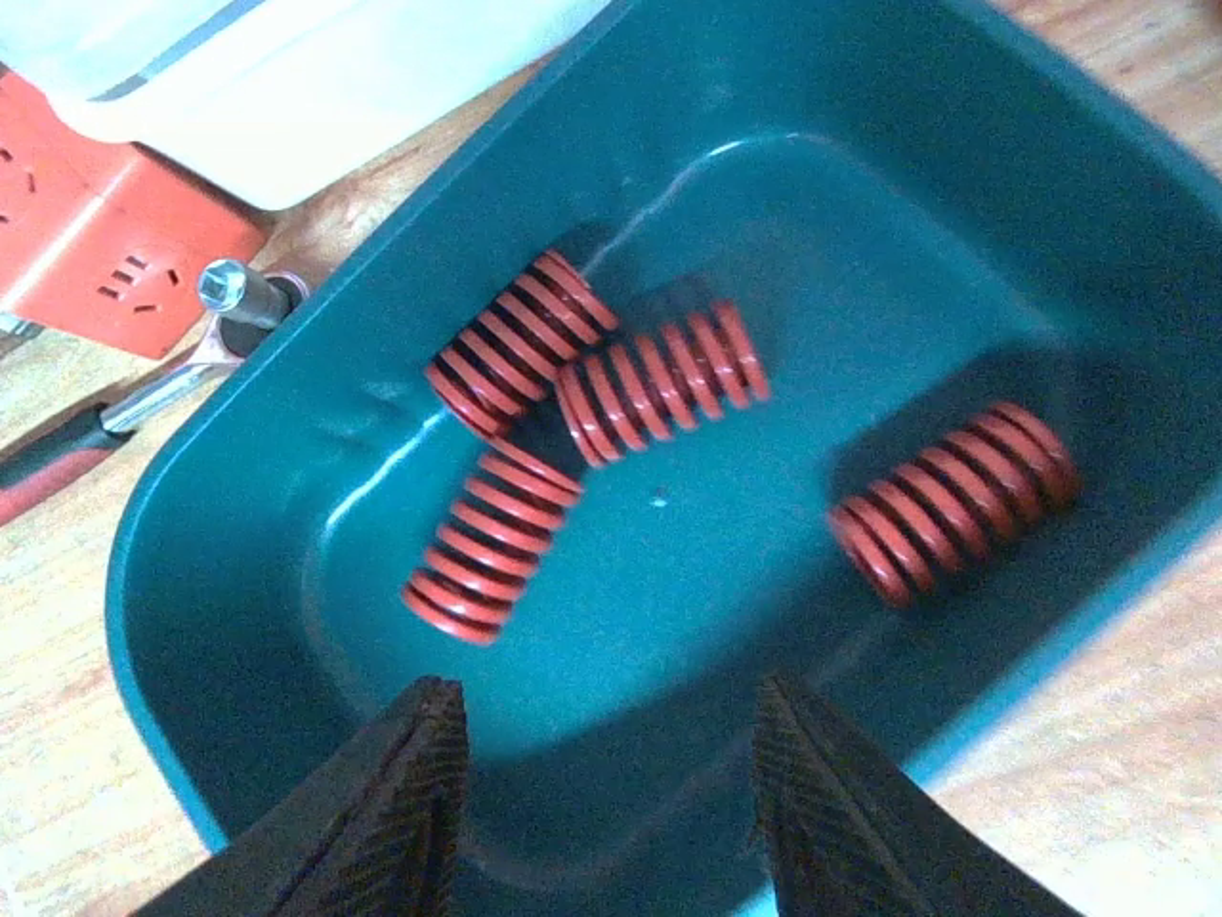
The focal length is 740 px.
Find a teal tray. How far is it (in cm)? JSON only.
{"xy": [944, 228], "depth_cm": 20.2}
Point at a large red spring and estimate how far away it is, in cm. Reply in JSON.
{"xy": [978, 488], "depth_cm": 17.1}
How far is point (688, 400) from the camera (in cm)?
19.7
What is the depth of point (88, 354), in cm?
26.6
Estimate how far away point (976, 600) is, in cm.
17.2
